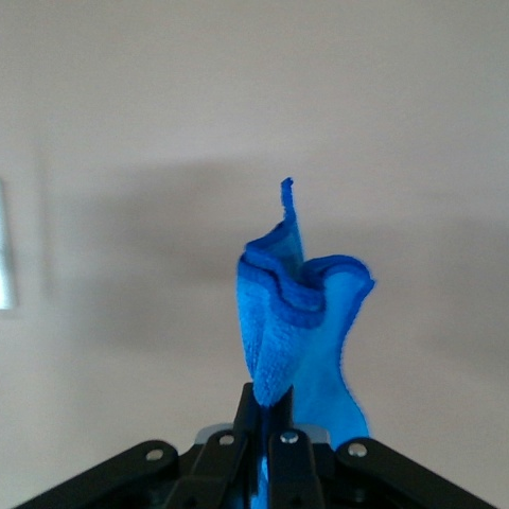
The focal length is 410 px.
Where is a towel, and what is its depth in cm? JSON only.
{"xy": [298, 304], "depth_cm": 13.8}
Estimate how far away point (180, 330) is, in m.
0.571
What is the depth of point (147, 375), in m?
0.611
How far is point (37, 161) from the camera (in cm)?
65.1
